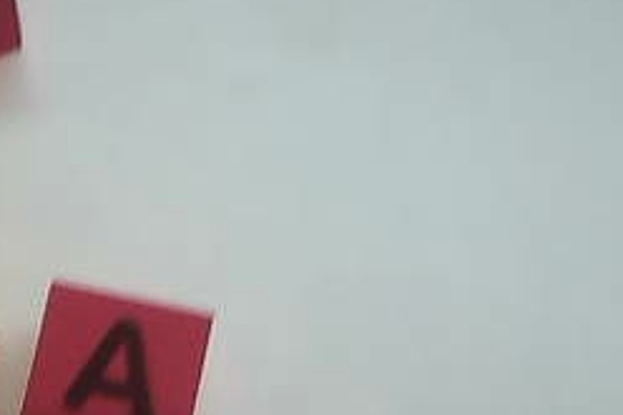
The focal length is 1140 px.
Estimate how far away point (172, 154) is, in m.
0.412
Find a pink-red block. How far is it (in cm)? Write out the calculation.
Pixel: (111, 393)
Endpoints: (34, 366), (193, 402)
Span in pixels = sqrt((193 - 34)^2 + (402 - 366)^2) = 163 px
True span: about 4.8 cm
Depth = focal length * true span / span in pixels = 1140 * 4.8 / 163 = 33.6 cm
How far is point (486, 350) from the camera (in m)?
0.400
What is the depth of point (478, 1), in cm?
43.4
